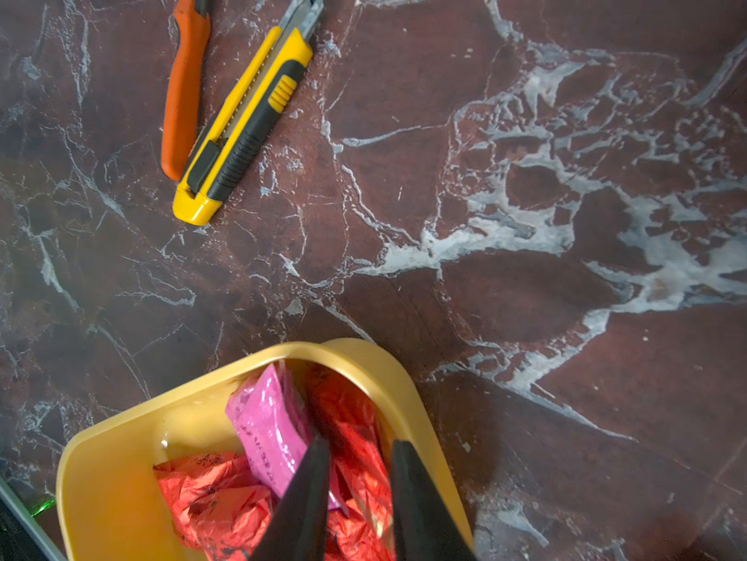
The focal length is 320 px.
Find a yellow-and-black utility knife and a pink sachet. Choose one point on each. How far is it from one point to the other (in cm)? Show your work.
Yellow-and-black utility knife: pixel (227, 147), depth ≈ 19.8 cm
Pink sachet: pixel (264, 409), depth ≈ 14.1 cm
Difference in the image plane ≈ 13.7 cm
Depth difference = 19.8 − 14.1 = 5.7 cm
Straight-line distance = √(difference in the image plane² + depth difference²) = √(13.7² + 5.7²) = 14.8 cm
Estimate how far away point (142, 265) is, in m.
0.26
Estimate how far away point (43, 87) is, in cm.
29.8
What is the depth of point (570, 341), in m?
0.15
